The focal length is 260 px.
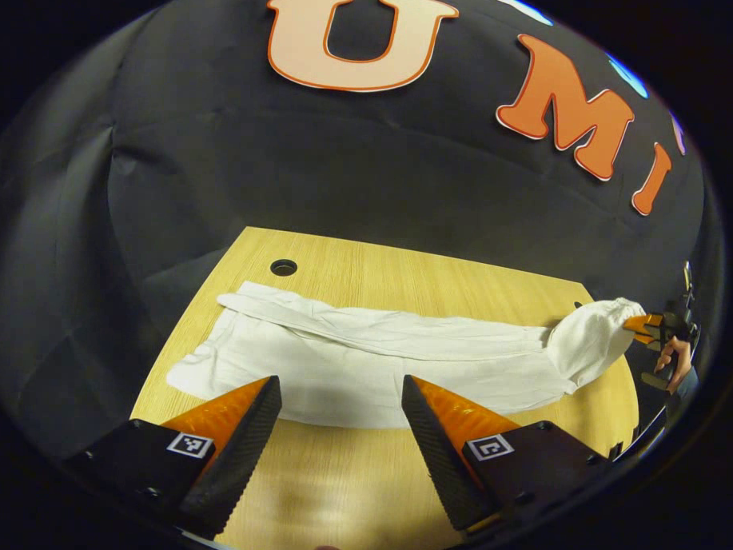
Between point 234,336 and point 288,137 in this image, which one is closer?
point 234,336

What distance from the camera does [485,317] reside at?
53.0 cm

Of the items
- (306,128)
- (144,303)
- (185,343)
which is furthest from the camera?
(144,303)

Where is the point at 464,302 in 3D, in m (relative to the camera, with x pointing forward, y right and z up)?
(0.561, 0.227, -0.072)

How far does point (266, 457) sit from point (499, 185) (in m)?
0.69

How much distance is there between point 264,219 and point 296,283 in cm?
23.8

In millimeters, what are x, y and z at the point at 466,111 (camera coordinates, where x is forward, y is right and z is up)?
(354, 194, 338)

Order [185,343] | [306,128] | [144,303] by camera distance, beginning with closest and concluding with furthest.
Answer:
[185,343]
[306,128]
[144,303]

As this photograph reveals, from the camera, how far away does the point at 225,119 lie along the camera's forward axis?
369mm

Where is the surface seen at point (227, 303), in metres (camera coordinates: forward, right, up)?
(0.406, -0.247, -0.058)

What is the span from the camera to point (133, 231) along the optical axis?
0.40m

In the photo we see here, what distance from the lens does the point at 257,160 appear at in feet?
1.52

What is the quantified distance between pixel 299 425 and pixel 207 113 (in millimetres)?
651

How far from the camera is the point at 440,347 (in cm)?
42.9

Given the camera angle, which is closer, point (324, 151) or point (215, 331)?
point (215, 331)

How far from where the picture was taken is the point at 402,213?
583 millimetres

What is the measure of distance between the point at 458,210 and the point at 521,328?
34.4 cm

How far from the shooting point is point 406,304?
0.52 metres

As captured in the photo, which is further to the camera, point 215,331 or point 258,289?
point 258,289

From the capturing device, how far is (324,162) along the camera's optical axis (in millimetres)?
478

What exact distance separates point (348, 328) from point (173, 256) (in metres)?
0.48

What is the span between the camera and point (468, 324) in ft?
1.59

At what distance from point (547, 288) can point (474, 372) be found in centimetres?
54.0
